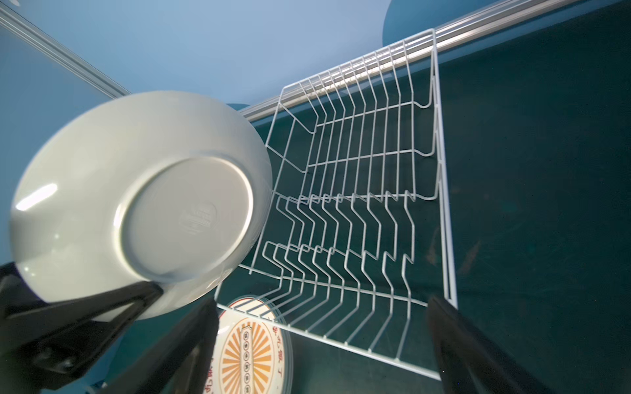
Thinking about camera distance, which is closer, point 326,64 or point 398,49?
point 398,49

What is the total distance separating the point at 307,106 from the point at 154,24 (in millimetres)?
405

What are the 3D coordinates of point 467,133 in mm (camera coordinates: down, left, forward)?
(-74, -259, 381)

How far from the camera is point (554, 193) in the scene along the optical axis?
0.950 ft

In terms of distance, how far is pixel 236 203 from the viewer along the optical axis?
0.230m

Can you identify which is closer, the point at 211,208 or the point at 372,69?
the point at 211,208

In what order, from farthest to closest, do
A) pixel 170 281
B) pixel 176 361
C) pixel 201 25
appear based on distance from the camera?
pixel 201 25, pixel 170 281, pixel 176 361

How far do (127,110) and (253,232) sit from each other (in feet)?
0.511

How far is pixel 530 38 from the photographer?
0.399m

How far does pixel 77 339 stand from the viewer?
0.569 ft

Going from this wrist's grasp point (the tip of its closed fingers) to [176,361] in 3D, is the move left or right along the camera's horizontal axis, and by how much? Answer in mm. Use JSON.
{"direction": "left", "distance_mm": 46}

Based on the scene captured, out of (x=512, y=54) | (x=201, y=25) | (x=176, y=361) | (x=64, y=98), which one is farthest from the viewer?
(x=64, y=98)

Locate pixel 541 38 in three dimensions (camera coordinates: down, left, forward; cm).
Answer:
(-23.3, -39.6, 38.9)

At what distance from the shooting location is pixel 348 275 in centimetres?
37.4

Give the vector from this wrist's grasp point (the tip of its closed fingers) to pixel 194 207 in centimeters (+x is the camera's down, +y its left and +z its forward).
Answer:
(-2.6, 11.5, 11.2)

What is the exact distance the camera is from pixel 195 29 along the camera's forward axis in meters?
0.518

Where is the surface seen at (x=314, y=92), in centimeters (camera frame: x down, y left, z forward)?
(-19.9, 0.8, 53.5)

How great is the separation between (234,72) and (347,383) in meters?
0.675

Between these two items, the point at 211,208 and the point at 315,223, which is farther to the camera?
the point at 315,223

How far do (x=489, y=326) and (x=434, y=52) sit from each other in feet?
1.209

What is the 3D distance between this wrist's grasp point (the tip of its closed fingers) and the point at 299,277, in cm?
35.0

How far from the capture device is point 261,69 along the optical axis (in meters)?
0.581

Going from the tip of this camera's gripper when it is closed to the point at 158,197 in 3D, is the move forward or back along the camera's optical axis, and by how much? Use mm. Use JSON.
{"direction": "forward", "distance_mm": 92}

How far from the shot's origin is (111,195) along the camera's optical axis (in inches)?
6.62

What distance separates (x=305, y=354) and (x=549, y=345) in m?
0.310

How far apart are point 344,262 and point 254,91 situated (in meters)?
0.516

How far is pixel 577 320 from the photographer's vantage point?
0.772ft
